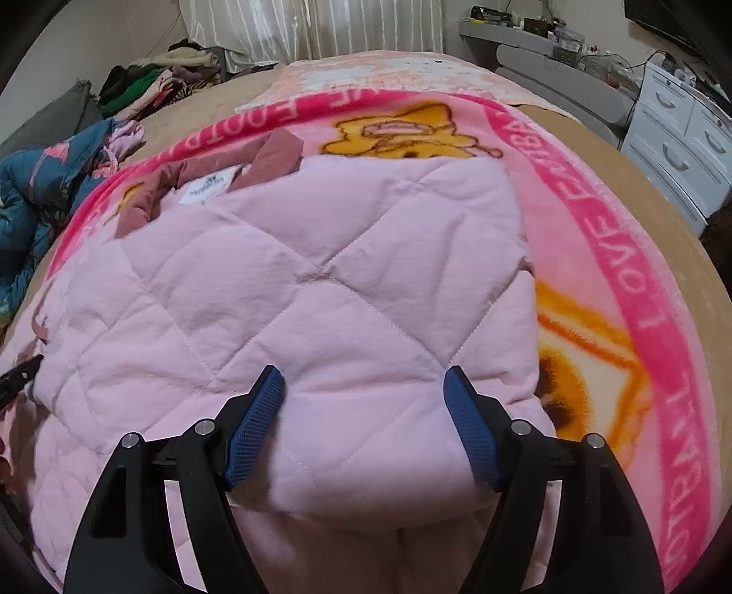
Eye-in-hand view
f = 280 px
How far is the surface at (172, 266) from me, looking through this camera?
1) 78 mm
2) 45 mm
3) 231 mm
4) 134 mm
4)
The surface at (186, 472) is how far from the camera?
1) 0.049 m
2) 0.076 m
1)
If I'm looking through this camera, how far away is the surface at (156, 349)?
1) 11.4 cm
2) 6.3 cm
1)
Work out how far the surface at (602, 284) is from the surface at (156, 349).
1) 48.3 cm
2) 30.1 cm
2)
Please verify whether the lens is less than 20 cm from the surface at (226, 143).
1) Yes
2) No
2)
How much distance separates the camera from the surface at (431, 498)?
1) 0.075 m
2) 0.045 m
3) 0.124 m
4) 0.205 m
1)
